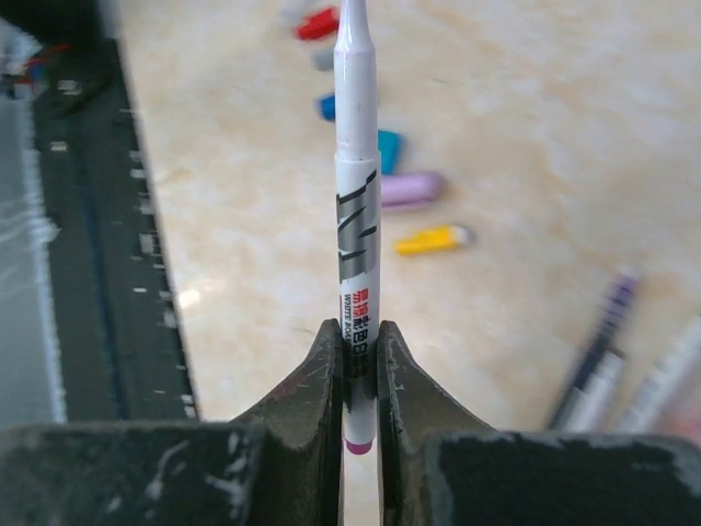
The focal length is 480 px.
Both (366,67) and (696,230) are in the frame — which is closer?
(366,67)

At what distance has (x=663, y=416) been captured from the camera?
0.198 m

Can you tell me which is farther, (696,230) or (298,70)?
(298,70)

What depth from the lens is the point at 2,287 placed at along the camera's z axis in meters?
0.433

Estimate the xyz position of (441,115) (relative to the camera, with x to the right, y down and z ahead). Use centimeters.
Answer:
(5.5, -8.7, 27.8)

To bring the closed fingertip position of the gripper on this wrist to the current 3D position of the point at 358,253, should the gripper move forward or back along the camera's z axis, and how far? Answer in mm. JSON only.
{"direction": "back", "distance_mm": 39}

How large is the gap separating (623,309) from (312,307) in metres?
0.172

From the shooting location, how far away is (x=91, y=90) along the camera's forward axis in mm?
424

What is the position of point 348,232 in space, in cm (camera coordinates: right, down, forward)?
(0.0, -0.7, 10.8)

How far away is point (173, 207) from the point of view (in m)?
0.365

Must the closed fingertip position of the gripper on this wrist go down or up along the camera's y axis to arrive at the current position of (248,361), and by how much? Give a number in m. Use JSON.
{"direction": "down", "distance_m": 0.042}

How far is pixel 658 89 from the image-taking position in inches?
8.95

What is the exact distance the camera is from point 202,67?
1.244 ft

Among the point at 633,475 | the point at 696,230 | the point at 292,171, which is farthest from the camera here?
the point at 292,171

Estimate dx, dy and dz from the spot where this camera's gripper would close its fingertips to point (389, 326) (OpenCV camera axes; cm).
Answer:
(0.6, -0.4, -1.4)

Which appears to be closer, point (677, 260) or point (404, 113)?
point (677, 260)

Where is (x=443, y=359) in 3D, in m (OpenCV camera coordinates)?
(0.050, 0.052, 0.253)

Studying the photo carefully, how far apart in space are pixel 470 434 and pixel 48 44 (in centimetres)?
55.6

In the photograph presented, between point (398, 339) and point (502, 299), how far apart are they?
0.454ft

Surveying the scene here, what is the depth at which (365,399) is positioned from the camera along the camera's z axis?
0.422 feet

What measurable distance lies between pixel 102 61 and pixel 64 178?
0.354 ft

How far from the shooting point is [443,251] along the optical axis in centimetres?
26.3

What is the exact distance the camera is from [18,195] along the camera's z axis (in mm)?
448

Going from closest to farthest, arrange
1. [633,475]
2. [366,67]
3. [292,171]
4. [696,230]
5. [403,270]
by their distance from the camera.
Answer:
[633,475]
[366,67]
[696,230]
[403,270]
[292,171]

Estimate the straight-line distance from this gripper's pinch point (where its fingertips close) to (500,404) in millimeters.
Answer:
123

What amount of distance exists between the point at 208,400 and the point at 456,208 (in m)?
0.203

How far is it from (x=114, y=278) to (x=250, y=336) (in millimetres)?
137
